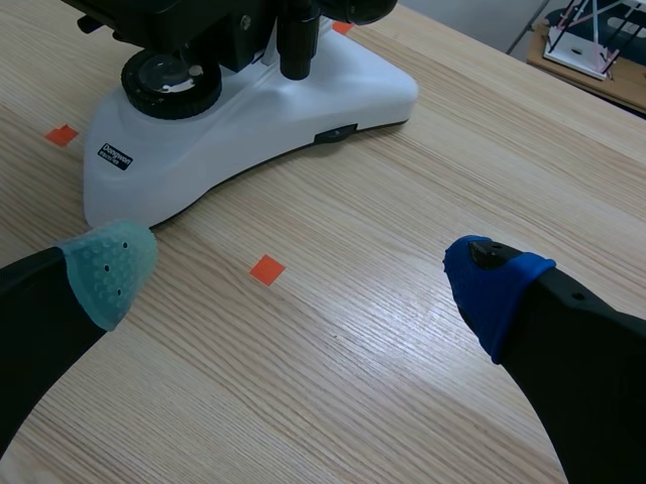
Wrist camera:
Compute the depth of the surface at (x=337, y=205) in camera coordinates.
Approximately 33.4 cm.

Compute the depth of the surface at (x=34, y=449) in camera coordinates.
Approximately 22.5 cm.

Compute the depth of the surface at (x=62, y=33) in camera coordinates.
Approximately 38.8 cm.

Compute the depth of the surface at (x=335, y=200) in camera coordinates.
Approximately 33.6 cm.

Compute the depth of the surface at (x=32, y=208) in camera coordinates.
Approximately 29.5 cm.

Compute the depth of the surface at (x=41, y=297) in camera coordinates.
Approximately 7.9 cm.

